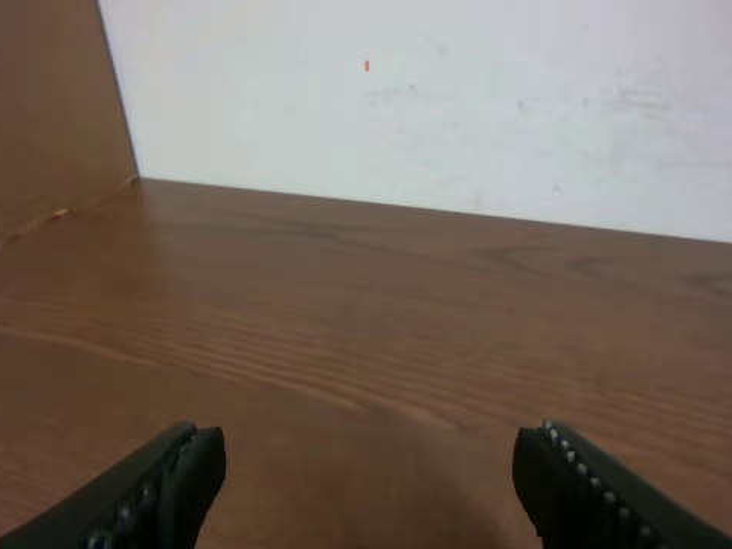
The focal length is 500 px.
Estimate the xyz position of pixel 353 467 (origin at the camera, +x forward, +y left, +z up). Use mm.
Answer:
(299, 8, -117)

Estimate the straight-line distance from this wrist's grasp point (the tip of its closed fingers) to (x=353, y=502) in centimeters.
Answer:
20.7

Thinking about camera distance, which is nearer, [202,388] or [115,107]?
[202,388]

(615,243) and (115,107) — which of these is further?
(115,107)

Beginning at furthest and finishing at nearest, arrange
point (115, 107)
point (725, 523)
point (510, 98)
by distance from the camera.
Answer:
point (115, 107) > point (510, 98) > point (725, 523)

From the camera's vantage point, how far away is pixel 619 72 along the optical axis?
1.659 feet

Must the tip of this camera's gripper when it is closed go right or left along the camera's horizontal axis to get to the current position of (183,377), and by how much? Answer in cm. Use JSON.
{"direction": "left", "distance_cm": 13.7}

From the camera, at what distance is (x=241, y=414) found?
1.112ft

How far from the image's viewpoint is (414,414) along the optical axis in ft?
1.101

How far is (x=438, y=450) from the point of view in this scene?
309mm

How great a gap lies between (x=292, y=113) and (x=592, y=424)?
19.73 inches

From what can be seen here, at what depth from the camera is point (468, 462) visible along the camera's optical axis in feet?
0.985

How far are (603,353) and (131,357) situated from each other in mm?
374

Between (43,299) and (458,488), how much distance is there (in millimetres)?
419

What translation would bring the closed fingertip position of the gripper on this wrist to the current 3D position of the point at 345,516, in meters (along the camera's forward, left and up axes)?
(0.176, 0.012, -0.099)

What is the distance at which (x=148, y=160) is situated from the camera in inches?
29.15

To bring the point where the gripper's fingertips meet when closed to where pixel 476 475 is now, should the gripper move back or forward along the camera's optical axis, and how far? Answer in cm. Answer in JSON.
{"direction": "forward", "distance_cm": 19.7}

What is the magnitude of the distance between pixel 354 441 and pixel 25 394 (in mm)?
246

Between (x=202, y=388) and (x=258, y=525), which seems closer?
(x=258, y=525)

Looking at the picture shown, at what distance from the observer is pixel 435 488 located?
286mm

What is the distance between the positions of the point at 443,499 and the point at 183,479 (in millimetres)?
227

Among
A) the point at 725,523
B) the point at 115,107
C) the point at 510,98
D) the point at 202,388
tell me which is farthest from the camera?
the point at 115,107

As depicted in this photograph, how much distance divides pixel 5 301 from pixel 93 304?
9.1cm

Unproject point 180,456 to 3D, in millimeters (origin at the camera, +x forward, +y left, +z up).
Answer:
(85, 32, -31)

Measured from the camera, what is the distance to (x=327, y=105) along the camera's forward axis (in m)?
0.617

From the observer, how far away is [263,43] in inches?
23.85

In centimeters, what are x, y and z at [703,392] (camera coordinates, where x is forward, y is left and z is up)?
(34.9, -24.3, -8.5)
